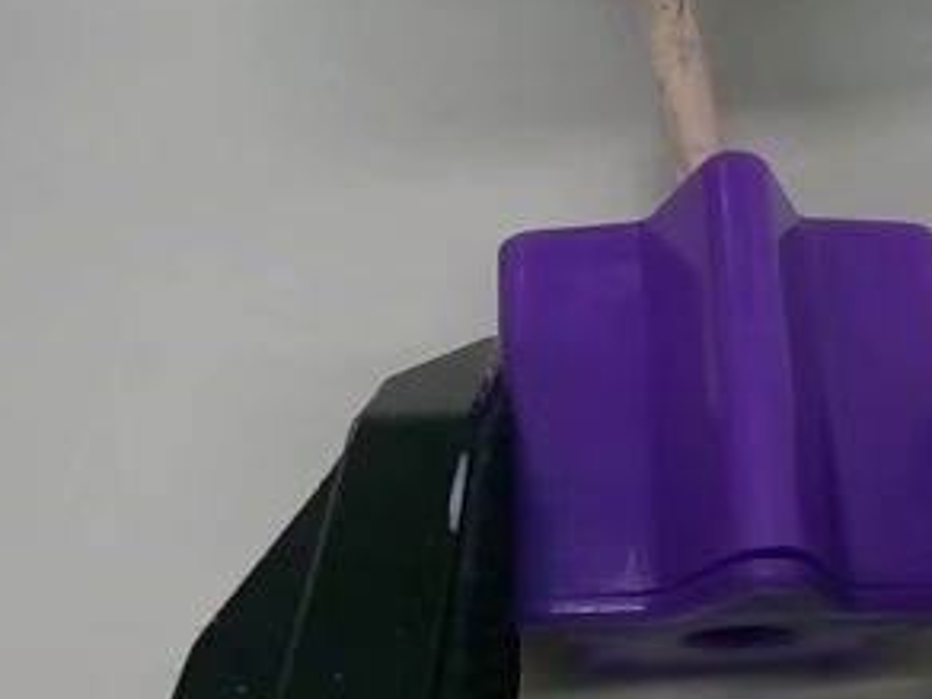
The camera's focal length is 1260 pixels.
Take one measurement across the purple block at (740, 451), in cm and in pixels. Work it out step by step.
Physical span ≈ 3.4 cm
Opposite edges: (723, 154), (753, 658)
Apparent span = sqrt((753 - 723)^2 + (658 - 154)^2) = 505 px
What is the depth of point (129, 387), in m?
0.107
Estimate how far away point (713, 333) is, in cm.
7.7
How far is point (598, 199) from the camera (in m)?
0.111
